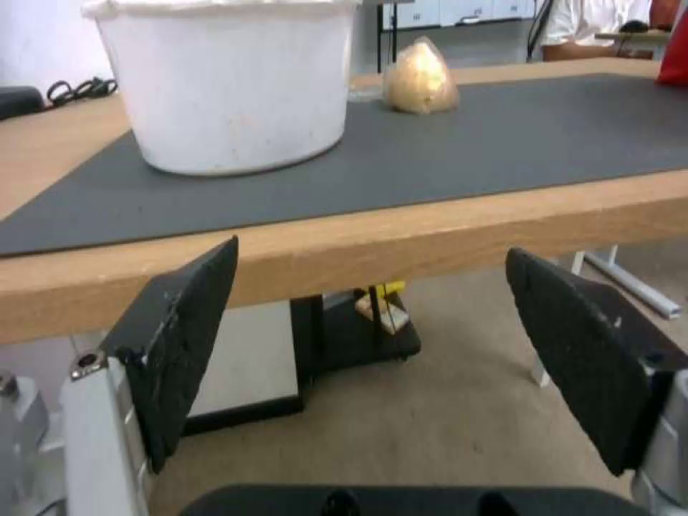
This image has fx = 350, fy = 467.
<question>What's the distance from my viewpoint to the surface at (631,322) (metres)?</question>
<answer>0.085 m</answer>
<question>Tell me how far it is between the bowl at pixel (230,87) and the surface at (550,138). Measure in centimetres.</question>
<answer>28.1 cm</answer>
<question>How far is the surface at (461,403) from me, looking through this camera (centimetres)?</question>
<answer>116.0 cm</answer>
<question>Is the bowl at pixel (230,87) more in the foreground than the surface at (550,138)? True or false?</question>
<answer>true</answer>
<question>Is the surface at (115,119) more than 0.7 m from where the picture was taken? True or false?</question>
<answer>false</answer>
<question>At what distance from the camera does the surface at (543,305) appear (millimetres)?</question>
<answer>106 mm</answer>
